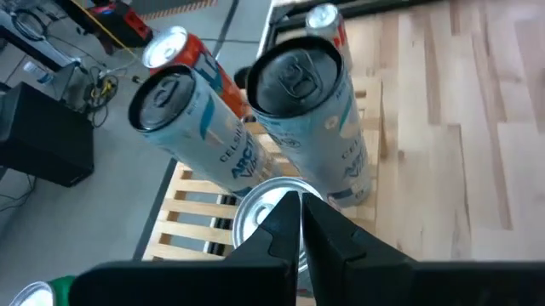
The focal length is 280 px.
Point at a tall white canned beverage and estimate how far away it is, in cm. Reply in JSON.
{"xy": [180, 115], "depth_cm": 16.6}
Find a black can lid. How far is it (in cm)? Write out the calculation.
Location: (162, 99)
Edges: (133, 126), (190, 70)
Size in pixels = √((190 - 133)² + (126 - 70)²) = 80 px
Actual size ≈ 5.2 cm
Distance = focal length · actual size / size in pixels = 280 · 5.2 / 80 = 18.2 cm
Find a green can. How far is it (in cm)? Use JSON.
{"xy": [55, 291], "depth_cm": 18.5}
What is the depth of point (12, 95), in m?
1.88
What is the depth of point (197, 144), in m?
0.18
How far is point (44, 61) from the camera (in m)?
2.70
